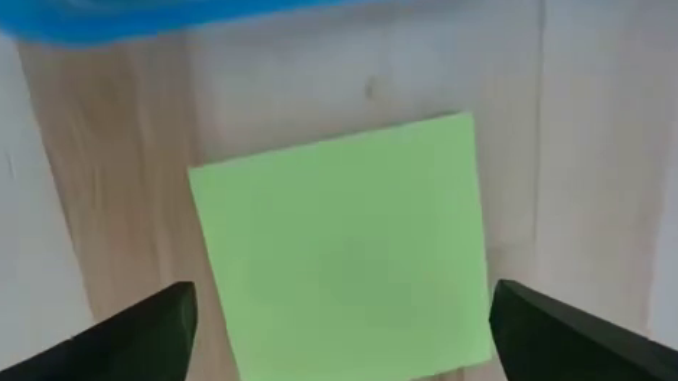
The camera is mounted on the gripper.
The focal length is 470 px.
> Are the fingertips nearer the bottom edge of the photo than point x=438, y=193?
Yes
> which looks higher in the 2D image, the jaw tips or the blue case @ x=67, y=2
The blue case @ x=67, y=2
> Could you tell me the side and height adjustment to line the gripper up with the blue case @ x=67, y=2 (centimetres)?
Left: 5.9 centimetres / up: 6.4 centimetres
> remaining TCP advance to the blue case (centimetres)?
Approx. 1.0 centimetres
